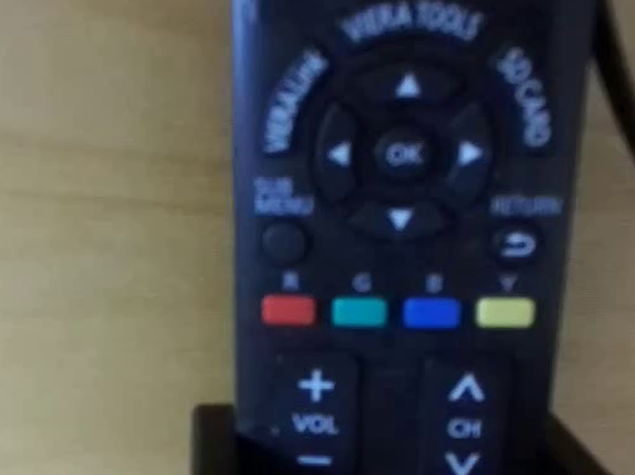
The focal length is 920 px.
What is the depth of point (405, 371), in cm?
13.8
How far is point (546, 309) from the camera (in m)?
0.133
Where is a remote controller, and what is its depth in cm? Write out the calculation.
Pixel: (414, 18)
Endpoints: (237, 293), (561, 293)
Size in pixels = 561 − 237 = 324 px
Real size ≈ 4.6 cm
Distance from the camera = focal length × real size / size in pixels = 920 × 4.6 / 324 = 13.1 cm
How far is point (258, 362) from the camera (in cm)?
14.0
